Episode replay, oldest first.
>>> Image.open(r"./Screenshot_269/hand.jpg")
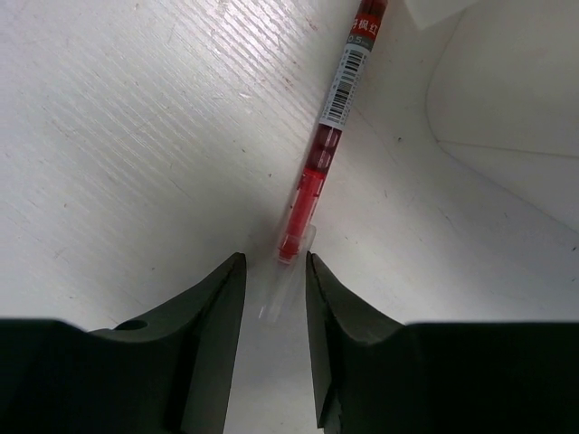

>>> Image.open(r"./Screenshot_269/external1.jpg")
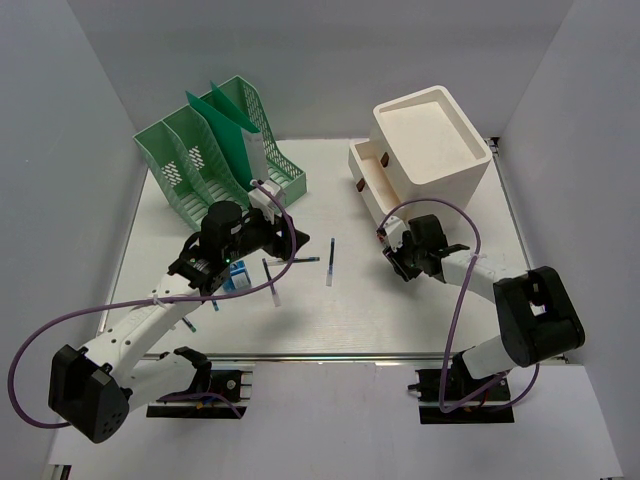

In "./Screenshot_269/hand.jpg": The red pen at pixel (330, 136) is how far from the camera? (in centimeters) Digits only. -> 13.4
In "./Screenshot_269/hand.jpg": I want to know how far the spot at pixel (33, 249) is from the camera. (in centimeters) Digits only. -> 13.8
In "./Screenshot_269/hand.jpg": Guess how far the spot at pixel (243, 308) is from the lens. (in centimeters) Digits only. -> 15.7
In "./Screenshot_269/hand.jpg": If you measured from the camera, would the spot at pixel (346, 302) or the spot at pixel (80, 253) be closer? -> spot at pixel (346, 302)
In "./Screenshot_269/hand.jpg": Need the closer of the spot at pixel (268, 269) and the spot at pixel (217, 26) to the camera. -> spot at pixel (217, 26)
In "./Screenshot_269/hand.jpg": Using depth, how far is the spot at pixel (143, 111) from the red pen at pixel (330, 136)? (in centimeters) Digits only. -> 7.0
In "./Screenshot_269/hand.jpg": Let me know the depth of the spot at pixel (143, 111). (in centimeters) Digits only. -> 13.0
